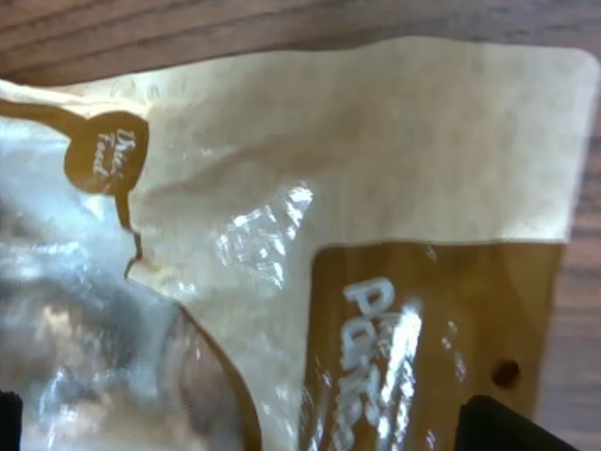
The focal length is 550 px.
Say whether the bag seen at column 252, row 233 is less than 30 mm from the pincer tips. no
